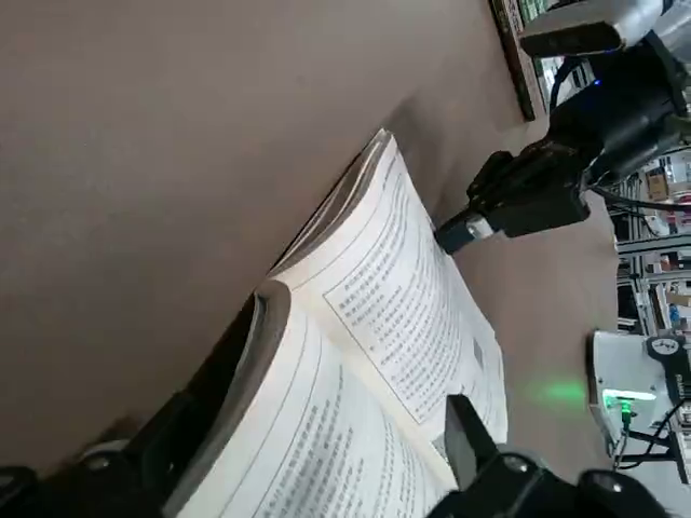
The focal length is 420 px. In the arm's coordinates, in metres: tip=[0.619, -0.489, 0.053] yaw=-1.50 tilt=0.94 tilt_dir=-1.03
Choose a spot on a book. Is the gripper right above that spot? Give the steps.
Book: at (368, 329)
Spot straight below the gripper: (298, 398)
Error right in the image ≈ 0.066 m
Error up in the image ≈ 0.032 m
Image right, in the arm's axes = (cos(yaw), sin(yaw)) = (cos(-1.50), sin(-1.50)) = (0.071, -0.997)
Image up, in the arm's axes = (-sin(yaw), cos(yaw)) = (0.997, 0.071)
Move = error right × image right + error up × image up = 0.066 × (0.071, -0.997) + 0.032 × (0.997, 0.071) = (0.037, -0.064) m
Target = tip + move = (0.619, -0.489) + (0.037, -0.064) = (0.656, -0.553) m
Length of the move = √(0.037² + (-0.064)²) = 0.074 m
Lined up (within 0.02 m)? 0.074 ≥ 0.02, so no
